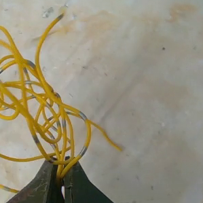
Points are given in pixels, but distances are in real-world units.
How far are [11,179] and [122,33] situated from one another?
11.8 centimetres

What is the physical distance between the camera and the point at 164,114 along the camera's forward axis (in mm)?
169

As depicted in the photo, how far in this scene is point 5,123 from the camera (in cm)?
19.7

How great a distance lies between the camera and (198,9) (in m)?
0.174

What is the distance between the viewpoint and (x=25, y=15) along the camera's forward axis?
0.208 m

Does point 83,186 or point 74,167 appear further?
point 74,167

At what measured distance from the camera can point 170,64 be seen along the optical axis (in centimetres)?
17.3

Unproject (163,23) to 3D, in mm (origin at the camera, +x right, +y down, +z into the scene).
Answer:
(35, -45, 178)

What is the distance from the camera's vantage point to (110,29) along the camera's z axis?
0.187 metres

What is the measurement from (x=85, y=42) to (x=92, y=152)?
7.0cm

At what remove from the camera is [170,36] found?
0.176 meters

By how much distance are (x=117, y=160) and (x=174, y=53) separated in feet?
0.227

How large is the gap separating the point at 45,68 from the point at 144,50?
0.216ft

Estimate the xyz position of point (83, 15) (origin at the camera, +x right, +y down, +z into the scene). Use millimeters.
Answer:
(-12, -56, 194)

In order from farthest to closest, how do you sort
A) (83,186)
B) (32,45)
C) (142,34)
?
(32,45) > (142,34) > (83,186)

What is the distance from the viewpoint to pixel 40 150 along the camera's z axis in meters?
0.175

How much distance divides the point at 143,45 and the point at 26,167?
0.106m

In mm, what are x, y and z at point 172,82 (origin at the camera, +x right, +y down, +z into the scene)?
(39, -10, 171)

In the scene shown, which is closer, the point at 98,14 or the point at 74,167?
the point at 74,167

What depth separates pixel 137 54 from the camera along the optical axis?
17.9cm

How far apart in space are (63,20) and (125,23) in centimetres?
4.2

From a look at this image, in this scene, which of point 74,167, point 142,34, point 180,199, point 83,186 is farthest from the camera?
point 142,34

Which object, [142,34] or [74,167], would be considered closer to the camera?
[74,167]
